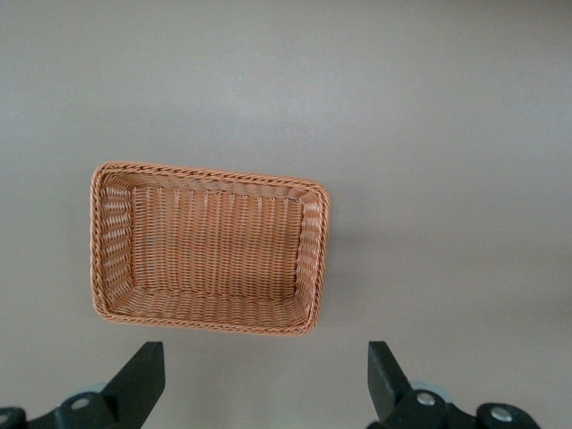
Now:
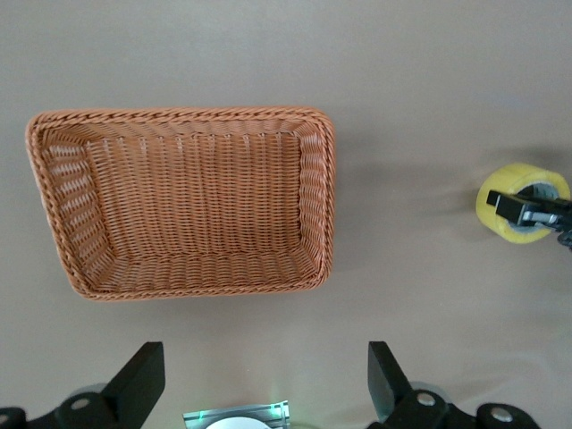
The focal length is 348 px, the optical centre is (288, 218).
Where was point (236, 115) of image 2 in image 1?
[254, 180]
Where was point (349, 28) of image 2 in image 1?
[349, 126]
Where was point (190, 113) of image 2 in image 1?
[219, 174]
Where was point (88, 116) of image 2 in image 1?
[142, 168]
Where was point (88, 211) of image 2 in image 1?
[121, 243]
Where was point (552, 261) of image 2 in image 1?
[526, 343]
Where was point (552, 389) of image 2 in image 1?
out of view
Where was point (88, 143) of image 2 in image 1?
[135, 189]
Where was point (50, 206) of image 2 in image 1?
[95, 233]
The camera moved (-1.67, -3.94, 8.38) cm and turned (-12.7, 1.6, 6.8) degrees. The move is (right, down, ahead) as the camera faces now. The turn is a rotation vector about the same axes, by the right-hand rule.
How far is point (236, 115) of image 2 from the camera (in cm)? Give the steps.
In image 1: (254, 180)
Lens distortion: small
Without the rotation = (254, 180) rotated by (12.7, -1.6, -6.8) degrees = (233, 104)
Shift in y = 104 - 115 = -11 px
Pixels from centre = 104 - 218 = -114 px
Depth = (focal length · move down - pixels from centre · move ahead) / shift = (348 · (-3.94) - (-114) · 8.38) / (-11) = (-1371.12 - (-955.32)) / (-11) = -415.8 / (-11) = 37.8 cm
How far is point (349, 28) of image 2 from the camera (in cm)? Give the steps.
In image 1: (349, 126)
Lens distortion: small
Without the rotation = (349, 126) rotated by (12.7, -1.6, -6.8) degrees = (327, 31)
Shift in x = 327 - 349 = -22 px
Pixels from centre = 327 - 288 = 39 px
Depth = (focal length · move right - pixels from centre · move ahead) / shift = (348 · (-1.67) - 39 · 8.38) / (-22) = (-581.16 - 326.82) / (-22) = -907.98 / (-22) = 41.3 cm
